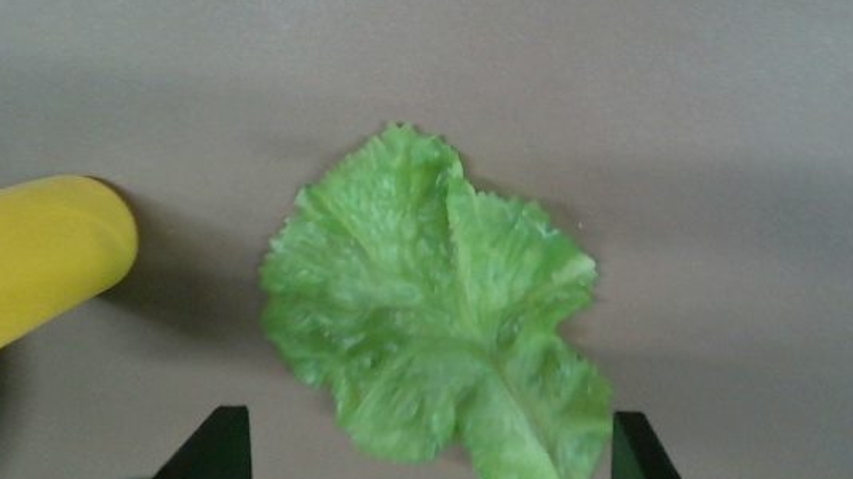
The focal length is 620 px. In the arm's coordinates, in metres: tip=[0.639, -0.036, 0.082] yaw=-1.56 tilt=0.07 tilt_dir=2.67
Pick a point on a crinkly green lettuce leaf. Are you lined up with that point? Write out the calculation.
Crinkly green lettuce leaf: pixel (441, 326)
Going straight down, the gripper lands at: (452, 324)
Gap right in the picture ≈ -0.004 m
Gap up in the picture ≈ -0.001 m
Picture right, in the arm's axes = (cos(yaw), sin(yaw)) = (cos(-1.56), sin(-1.56)) = (0.011, -1.000)
Picture up, in the arm's axes = (-sin(yaw), cos(yaw)) = (1.000, 0.011)
Move = gap right * picture right + gap up * picture up = -0.004 * (0.011, -1.000) + (-0.001) * (1.000, 0.011) = (-0.001, 0.004) m
New position = tip + move = (0.639, -0.036) + (-0.001, 0.004) = (0.638, -0.032) m
Distance to move = sqrt((-0.001)^2 + 0.004^2) = 0.004 m
Lined up (within 0.02 m)? 0.004 < 0.02, so yes
